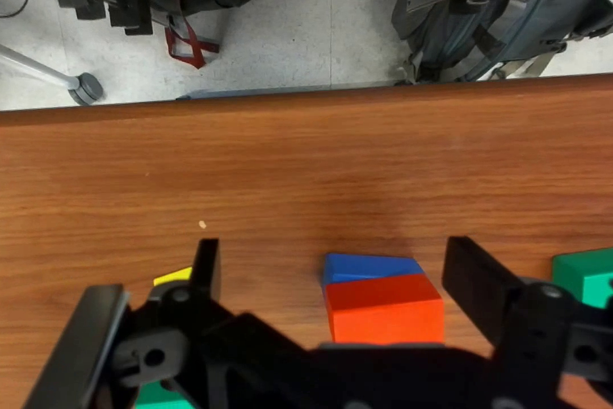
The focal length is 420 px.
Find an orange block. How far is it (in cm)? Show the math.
Pixel: (387, 313)
Opposite edges: (327, 311), (443, 307)
Size in the image = √((443 - 327)² + (311 - 307)²) = 116 px
Physical size ≈ 6.4 cm
Depth = focal length · physical size / size in the image = 420 · 6.4 / 116 = 23.2 cm
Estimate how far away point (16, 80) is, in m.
1.01
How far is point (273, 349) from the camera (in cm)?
8.6
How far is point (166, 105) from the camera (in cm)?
26.5
